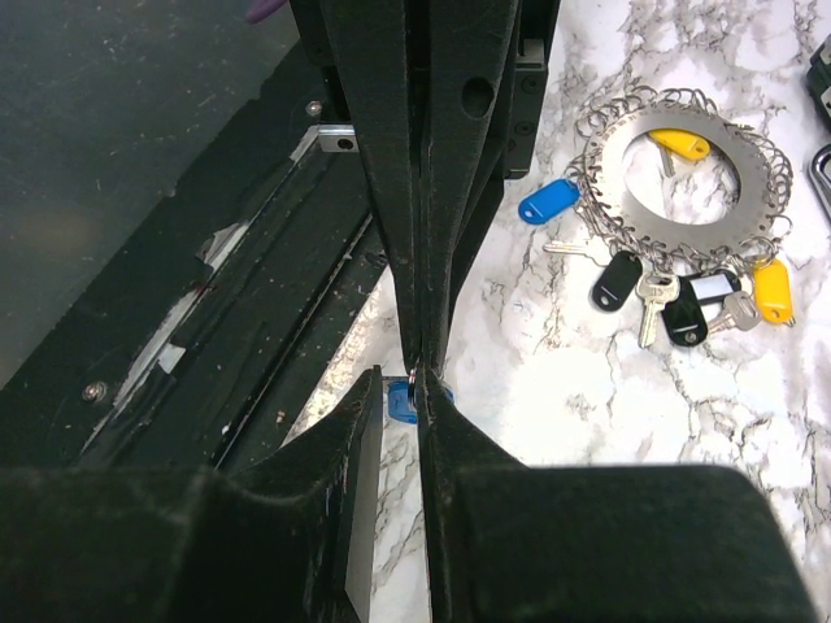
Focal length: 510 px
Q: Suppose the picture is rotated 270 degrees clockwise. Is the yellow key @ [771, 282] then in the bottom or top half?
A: Top.
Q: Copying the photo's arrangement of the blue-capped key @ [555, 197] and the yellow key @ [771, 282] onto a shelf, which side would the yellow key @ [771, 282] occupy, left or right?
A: Right.
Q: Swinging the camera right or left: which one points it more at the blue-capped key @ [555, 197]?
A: Right.
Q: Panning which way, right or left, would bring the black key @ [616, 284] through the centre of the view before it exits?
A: Right.
